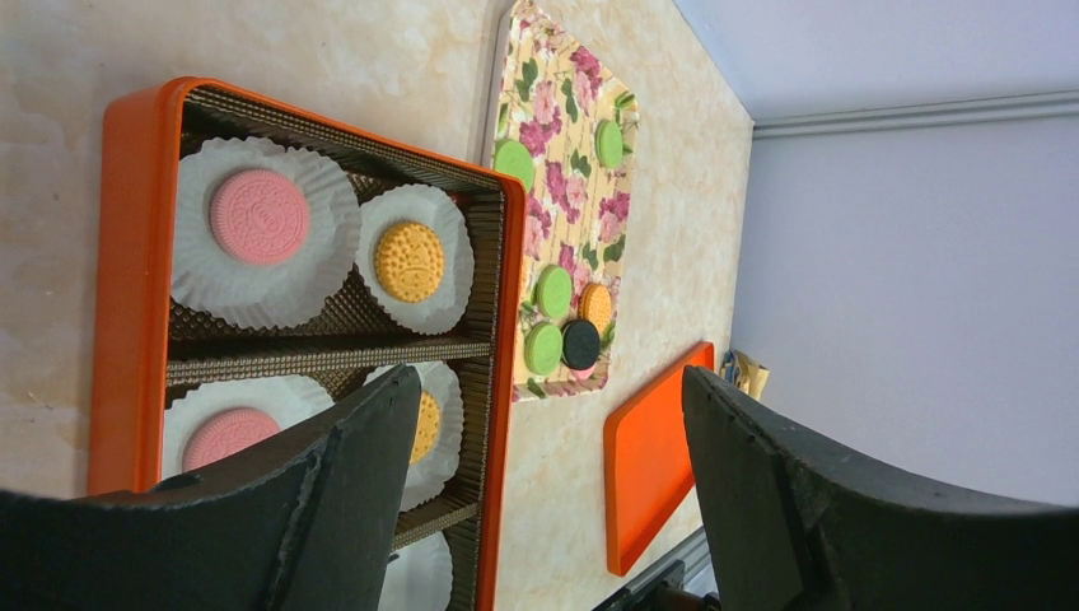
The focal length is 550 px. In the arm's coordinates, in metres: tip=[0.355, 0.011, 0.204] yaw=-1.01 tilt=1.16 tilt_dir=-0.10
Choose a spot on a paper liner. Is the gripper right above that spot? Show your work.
Paper liner: pixel (260, 295)
Going straight down, the gripper lands at: (239, 334)
Offset right in the image ≈ 0.014 m
Offset up in the image ≈ 0.017 m
Image right, in the arm's axes = (cos(yaw), sin(yaw)) = (cos(-1.01), sin(-1.01)) = (0.532, -0.847)
Image up, in the arm's axes = (-sin(yaw), cos(yaw)) = (0.847, 0.532)
Move = offset right × image right + offset up × image up = 0.014 × (0.532, -0.847) + 0.017 × (0.847, 0.532) = (0.022, -0.003) m
Target = tip + move = (0.355, 0.011) + (0.022, -0.003) = (0.377, 0.008) m
Distance to move = √(0.022² + (-0.003)²) = 0.022 m
Lined up (within 0.02 m)? 0.022 ≥ 0.02, so no
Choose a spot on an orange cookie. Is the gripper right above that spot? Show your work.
Orange cookie: pixel (410, 257)
Going straight down, the gripper lands at: (239, 334)
Offset right in the image ≈ 0.100 m
Offset up in the image ≈ 0.037 m
Image right, in the arm's axes = (cos(yaw), sin(yaw)) = (cos(-1.01), sin(-1.01)) = (0.532, -0.847)
Image up, in the arm's axes = (-sin(yaw), cos(yaw)) = (0.847, 0.532)
Move = offset right × image right + offset up × image up = 0.100 × (0.532, -0.847) + 0.037 × (0.847, 0.532) = (0.085, -0.065) m
Target = tip + move = (0.355, 0.011) + (0.085, -0.065) = (0.440, -0.054) m
Distance to move = √(0.085² + (-0.065)²) = 0.107 m
Lined up (within 0.02 m)? 0.107 ≥ 0.02, so no
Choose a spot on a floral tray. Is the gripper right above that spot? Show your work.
Floral tray: pixel (556, 92)
Going straight down, the gripper lands at: (239, 334)
Offset right in the image ≈ 0.265 m
Offset up in the image ≈ 0.178 m
Image right, in the arm's axes = (cos(yaw), sin(yaw)) = (cos(-1.01), sin(-1.01)) = (0.532, -0.847)
Image up, in the arm's axes = (-sin(yaw), cos(yaw)) = (0.847, 0.532)
Move = offset right × image right + offset up × image up = 0.265 × (0.532, -0.847) + 0.178 × (0.847, 0.532) = (0.292, -0.130) m
Target = tip + move = (0.355, 0.011) + (0.292, -0.130) = (0.647, -0.119) m
Distance to move = √(0.292² + (-0.130)²) = 0.320 m
Lined up (within 0.02 m)? 0.320 ≥ 0.02, so no
